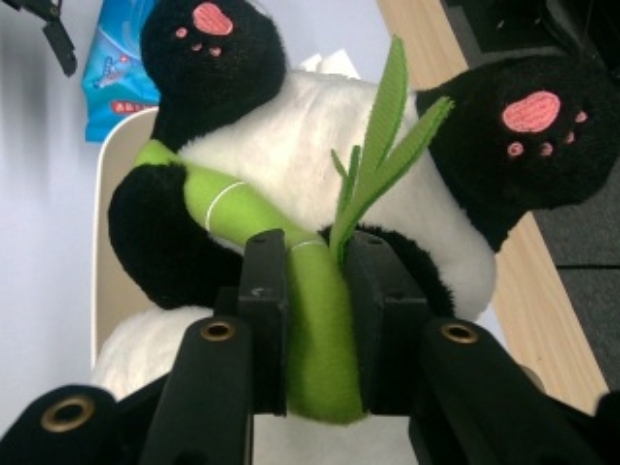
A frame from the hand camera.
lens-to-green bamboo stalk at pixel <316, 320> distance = 0.088 metres.
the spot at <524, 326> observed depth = 0.421 metres.
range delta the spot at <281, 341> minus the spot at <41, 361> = -0.239 metres.
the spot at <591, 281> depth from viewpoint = 1.248 metres.
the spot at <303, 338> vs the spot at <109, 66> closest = The spot at <303, 338>.
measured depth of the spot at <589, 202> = 1.337 metres.
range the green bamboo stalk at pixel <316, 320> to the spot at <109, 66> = 0.350 metres.
